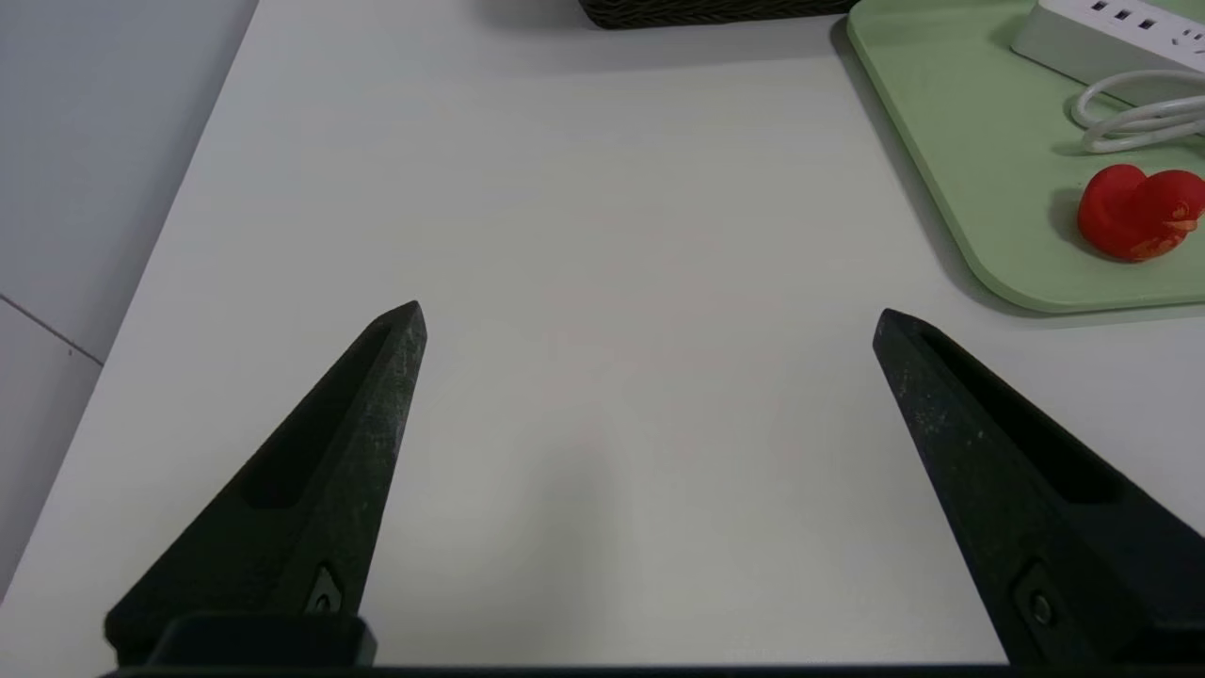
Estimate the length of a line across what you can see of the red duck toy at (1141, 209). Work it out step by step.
Actual size ≈ 4.2 cm
Opposite edges: (1136, 261), (1145, 174)
Size in the image = sqrt((1145 - 1136)^2 + (261 - 174)^2) = 87 px
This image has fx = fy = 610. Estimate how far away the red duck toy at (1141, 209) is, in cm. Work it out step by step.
Distance from the camera = focal length * actual size / size in the image = 610 * 4.2 / 87 = 29.4 cm
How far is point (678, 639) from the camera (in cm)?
21.7
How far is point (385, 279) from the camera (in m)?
0.314
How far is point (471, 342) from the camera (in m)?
0.291
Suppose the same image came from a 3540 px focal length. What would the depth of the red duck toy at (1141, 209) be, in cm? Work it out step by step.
Distance from the camera = focal length * actual size / size in the image = 3540 * 4.2 / 87 = 170.9 cm
